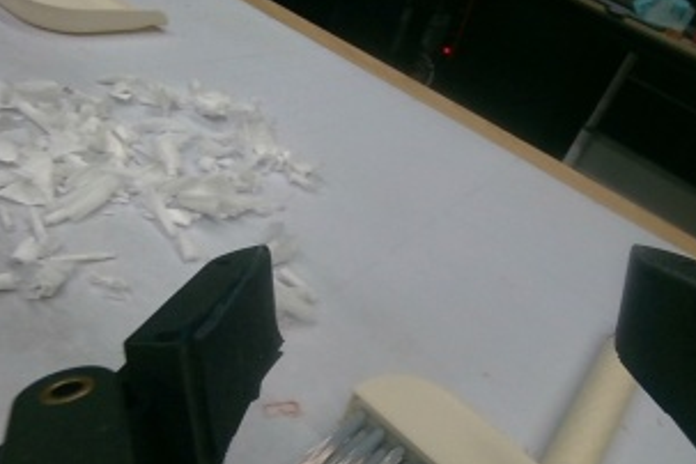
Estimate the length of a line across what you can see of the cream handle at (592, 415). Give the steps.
Real size ≈ 2.1 cm
Opposite edges: (573, 407), (616, 427)
Apparent size = √((616 − 573)² + (427 − 407)²) = 47 px
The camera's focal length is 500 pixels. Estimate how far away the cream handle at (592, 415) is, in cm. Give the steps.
Depth = focal length × real size / apparent size = 500 × 2.1 / 47 = 22.3 cm
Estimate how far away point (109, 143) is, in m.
0.28
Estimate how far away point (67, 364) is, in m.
0.18
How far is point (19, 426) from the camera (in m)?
0.06
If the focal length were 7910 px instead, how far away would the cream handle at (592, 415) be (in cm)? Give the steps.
Depth = focal length × real size / apparent size = 7910 × 2.1 / 47 = 353.4 cm
